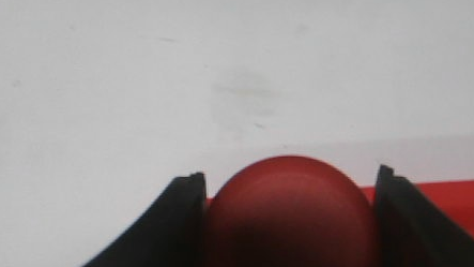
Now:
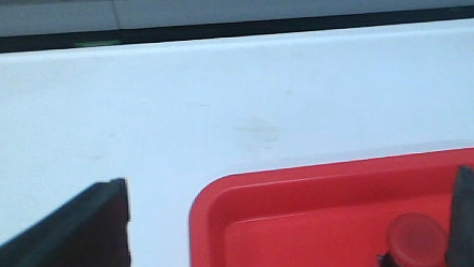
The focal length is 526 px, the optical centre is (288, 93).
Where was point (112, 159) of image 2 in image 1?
[18, 125]
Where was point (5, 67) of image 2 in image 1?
out of view
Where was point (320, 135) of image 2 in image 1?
[341, 112]
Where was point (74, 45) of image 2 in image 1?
out of view
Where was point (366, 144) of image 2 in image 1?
[407, 134]
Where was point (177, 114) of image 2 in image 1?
[124, 51]
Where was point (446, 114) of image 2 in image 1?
out of view
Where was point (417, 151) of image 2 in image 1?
out of view
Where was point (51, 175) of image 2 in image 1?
out of view
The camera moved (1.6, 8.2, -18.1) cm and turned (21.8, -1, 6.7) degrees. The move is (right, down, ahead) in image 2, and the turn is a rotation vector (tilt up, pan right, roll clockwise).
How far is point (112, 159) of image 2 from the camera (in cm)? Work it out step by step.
Match in image 1: (18, 125)
Lens distortion: small
Corrected for the turn = (18, 125) rotated by (-21.8, 1, -6.7) degrees = (18, 376)
Parallax in y = 376 - 159 = 217 px
Pixels from centre = 376 - 93 = 283 px
Depth = (focal length * move down - pixels from centre * move ahead) / parallax = (526 * 8.2 - 283 * (-18.1)) / 217 = (4313.2 - (-5122.3)) / 217 = 9435.5 / 217 = 43.5 cm
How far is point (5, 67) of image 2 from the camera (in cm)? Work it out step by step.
Match in image 1: out of view, so can't triangulate
Estimated depth: about 49.8 cm
